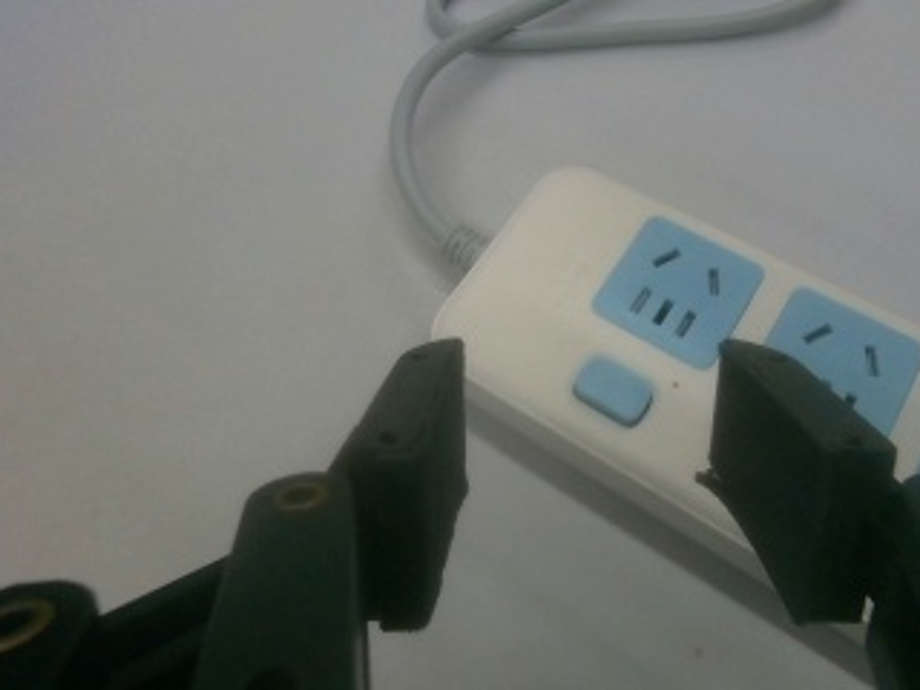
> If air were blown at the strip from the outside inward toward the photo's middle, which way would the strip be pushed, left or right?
left
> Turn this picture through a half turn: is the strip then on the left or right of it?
left
